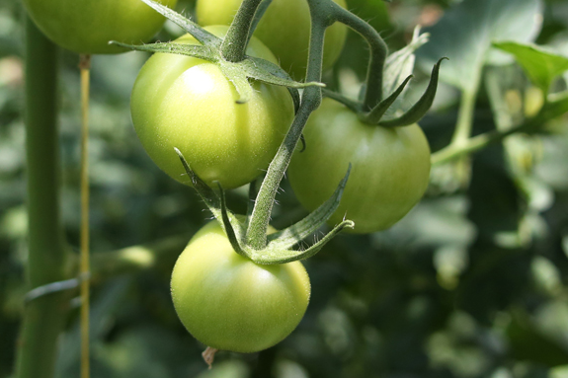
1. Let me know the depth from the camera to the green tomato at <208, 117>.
27.3 centimetres
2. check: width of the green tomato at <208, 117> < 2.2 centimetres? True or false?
False
